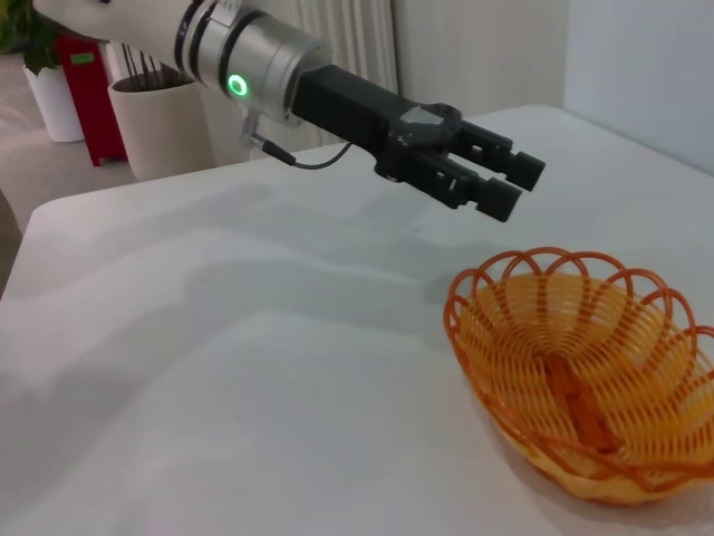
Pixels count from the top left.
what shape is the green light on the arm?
It's a ring with a darker center.
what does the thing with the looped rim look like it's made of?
Woven plastic or wicker strands
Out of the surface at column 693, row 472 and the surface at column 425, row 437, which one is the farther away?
The surface at column 425, row 437.
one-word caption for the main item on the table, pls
Basket
